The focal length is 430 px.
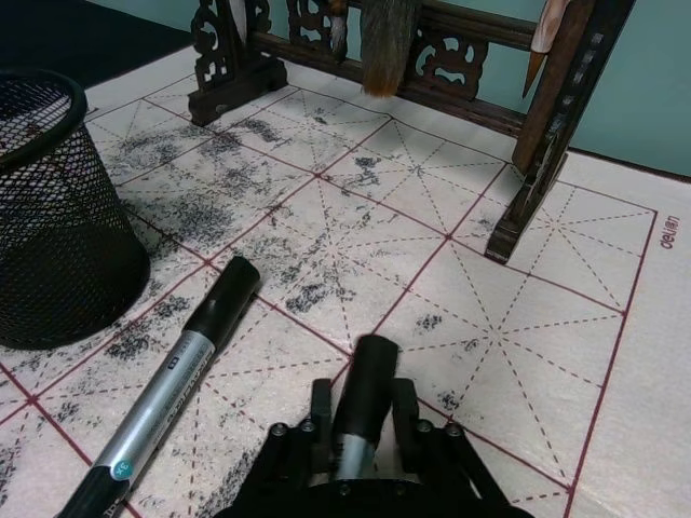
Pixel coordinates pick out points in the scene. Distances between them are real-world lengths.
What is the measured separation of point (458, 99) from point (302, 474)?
0.217 metres

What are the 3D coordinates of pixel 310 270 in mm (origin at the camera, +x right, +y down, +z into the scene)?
(-18, 6, 234)

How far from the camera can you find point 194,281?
0.227 metres

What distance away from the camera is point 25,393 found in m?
0.182

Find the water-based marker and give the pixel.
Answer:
(367,379)

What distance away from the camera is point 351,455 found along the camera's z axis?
0.157 meters

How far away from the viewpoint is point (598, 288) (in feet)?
0.737

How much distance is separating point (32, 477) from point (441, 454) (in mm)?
152

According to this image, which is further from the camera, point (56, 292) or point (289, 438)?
point (56, 292)

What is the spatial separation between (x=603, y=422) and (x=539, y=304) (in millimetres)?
62

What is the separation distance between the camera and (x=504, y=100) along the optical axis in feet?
1.115

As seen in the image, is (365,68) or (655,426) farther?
(365,68)

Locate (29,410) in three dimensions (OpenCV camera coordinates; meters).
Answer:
(-0.132, 0.064, 0.177)

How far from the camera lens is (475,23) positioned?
0.720ft

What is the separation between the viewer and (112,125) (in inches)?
13.21

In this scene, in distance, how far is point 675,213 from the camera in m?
0.267

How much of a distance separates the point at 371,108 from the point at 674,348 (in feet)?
0.875
